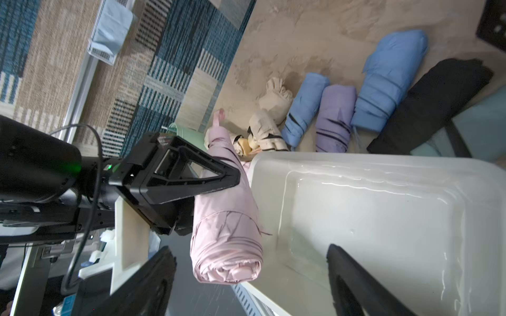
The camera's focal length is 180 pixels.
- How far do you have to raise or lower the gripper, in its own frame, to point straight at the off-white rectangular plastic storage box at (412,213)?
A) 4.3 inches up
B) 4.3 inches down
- B)
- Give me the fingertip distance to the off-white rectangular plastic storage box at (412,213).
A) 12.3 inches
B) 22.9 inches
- A)
